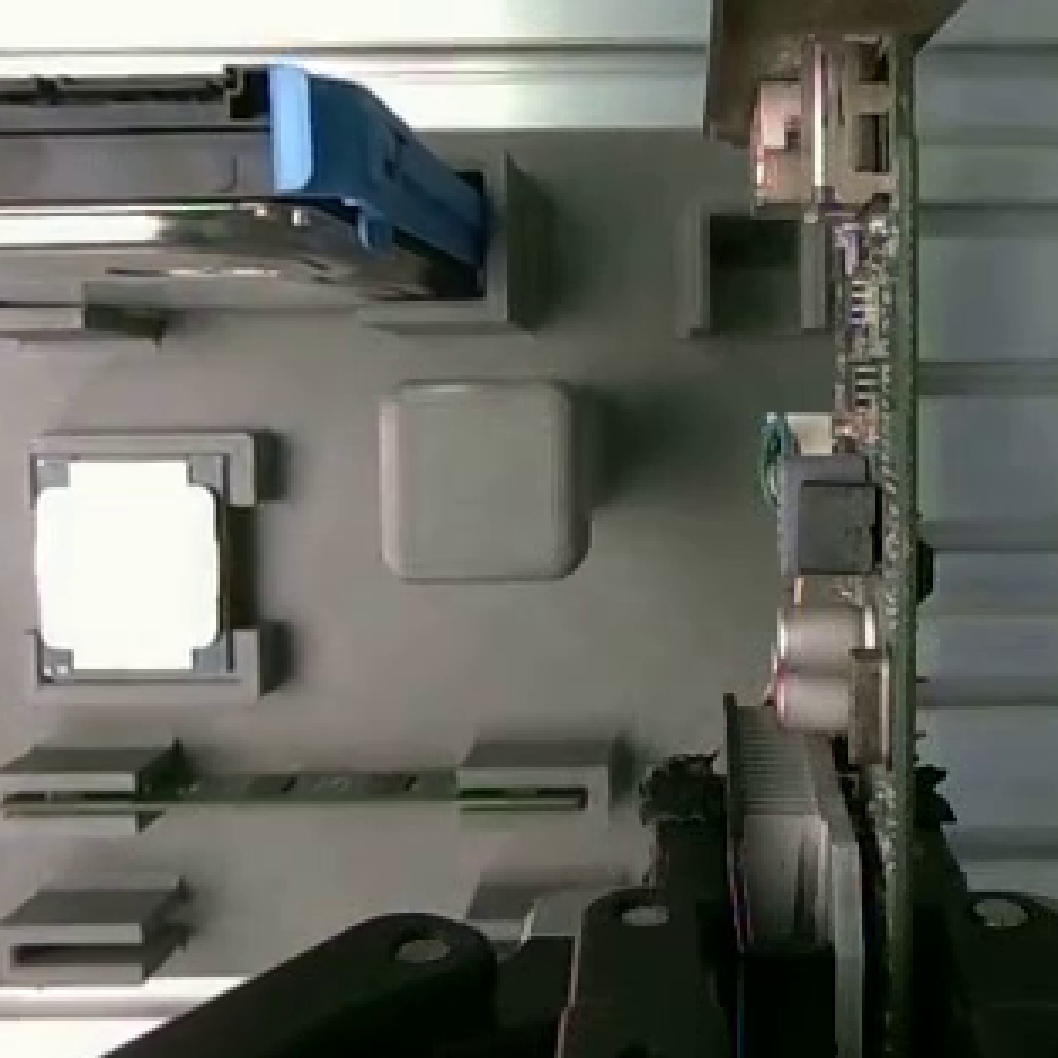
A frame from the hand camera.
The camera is 34 centimetres above the table.
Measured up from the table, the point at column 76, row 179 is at 16 centimetres.
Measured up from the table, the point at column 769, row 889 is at 22 centimetres.
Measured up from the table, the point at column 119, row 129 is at 15 centimetres.
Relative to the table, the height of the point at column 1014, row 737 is 0 centimetres.
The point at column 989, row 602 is 0 centimetres above the table.
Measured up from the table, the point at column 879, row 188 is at 22 centimetres.
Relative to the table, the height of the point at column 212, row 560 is 2 centimetres.
